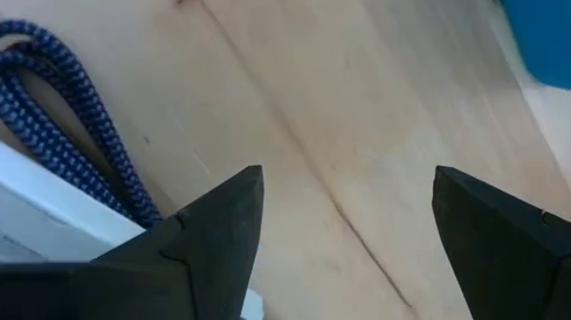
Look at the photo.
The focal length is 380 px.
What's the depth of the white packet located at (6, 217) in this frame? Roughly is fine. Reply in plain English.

Looks like 3 inches.

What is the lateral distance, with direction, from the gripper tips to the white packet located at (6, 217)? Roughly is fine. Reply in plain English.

3 inches left, roughly.

